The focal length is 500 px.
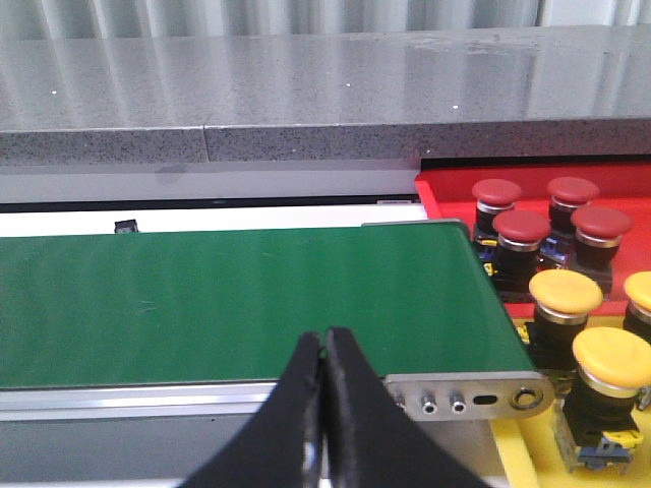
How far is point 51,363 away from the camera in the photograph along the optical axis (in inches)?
10.20

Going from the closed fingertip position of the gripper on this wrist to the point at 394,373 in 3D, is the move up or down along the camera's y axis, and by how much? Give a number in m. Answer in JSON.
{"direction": "down", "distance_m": 0.037}

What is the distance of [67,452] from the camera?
26.5 cm

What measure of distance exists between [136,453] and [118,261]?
0.128 meters

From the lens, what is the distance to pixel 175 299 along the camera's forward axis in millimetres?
302

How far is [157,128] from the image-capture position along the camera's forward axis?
19.90 inches

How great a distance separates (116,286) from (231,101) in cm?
32.7

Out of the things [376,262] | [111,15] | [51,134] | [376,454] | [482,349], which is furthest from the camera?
[111,15]

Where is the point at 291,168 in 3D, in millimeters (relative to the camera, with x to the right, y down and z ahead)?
(-33, -69, 540)

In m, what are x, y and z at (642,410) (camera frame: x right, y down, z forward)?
(0.190, 0.106, 0.300)

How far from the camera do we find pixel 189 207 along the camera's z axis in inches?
22.54

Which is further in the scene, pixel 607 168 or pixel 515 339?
pixel 607 168

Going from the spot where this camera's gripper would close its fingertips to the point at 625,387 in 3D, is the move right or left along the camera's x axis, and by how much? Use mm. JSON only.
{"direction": "right", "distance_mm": 135}

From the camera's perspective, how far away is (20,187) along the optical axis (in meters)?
0.563

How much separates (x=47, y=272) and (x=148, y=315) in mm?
92

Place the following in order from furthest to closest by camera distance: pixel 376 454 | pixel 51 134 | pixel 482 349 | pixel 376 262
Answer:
pixel 51 134
pixel 376 262
pixel 482 349
pixel 376 454

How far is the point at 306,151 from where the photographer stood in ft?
1.685

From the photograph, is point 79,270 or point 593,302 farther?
point 79,270

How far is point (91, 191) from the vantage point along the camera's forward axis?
56.5 cm

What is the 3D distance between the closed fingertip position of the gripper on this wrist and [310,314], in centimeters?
17.1

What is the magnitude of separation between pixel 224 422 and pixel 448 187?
14.48 inches

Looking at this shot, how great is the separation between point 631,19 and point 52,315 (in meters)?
1.099

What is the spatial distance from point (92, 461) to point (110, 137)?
13.27 inches

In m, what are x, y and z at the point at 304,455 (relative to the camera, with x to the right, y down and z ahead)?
(-0.002, 0.030, 0.067)

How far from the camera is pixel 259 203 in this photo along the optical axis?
1.862ft

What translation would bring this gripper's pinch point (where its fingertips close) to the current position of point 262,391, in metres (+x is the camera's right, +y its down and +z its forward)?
(-0.032, 0.046, 0.128)
